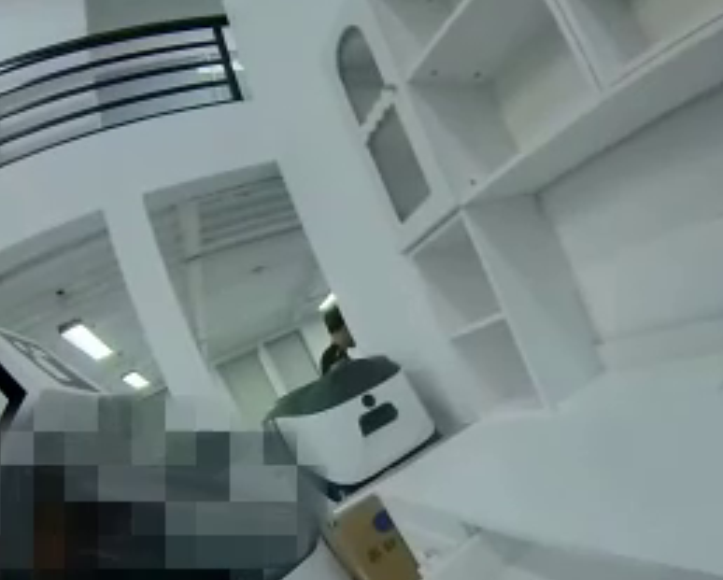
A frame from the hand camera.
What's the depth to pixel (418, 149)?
38.5 inches
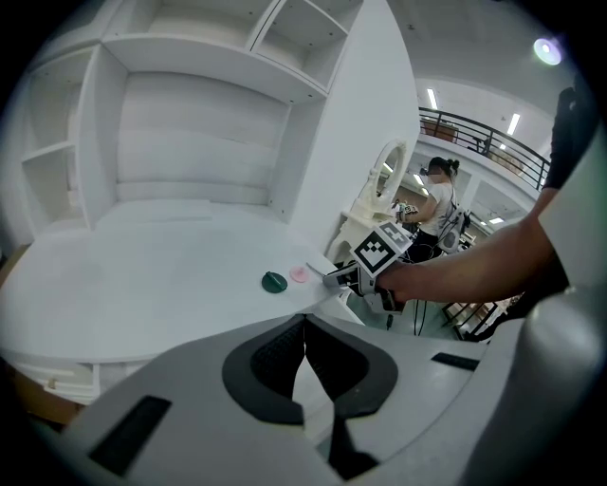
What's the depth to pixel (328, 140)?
29.0 inches
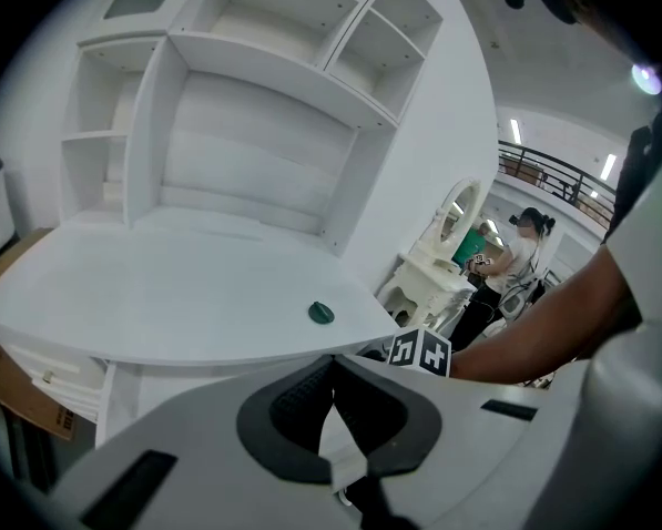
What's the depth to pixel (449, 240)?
58.1 inches
